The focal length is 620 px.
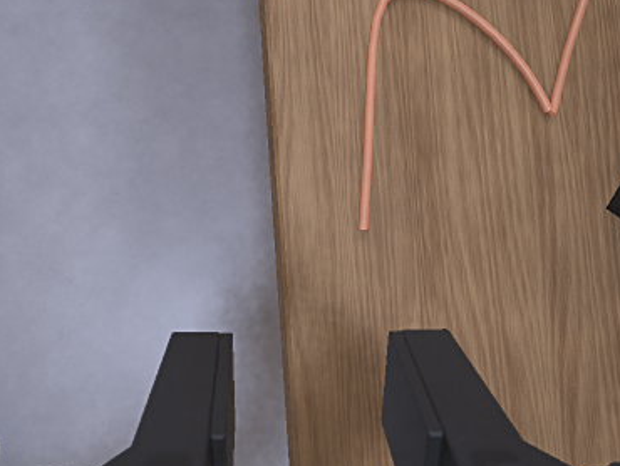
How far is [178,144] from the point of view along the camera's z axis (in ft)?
3.486

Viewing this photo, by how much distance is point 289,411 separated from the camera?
12.50 inches

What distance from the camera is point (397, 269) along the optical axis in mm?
324

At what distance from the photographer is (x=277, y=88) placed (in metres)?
0.325

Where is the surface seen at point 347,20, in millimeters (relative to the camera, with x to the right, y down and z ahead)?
(20, -113, 337)

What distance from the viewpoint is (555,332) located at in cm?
33.3

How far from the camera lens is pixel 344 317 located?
31.6 cm

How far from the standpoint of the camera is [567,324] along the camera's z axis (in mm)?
335

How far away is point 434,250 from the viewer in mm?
328

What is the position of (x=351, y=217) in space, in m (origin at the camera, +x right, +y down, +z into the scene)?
(0.021, -0.008, 0.323)

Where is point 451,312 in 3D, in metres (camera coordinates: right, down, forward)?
(0.073, 0.041, 0.325)

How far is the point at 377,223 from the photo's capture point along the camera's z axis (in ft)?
1.066
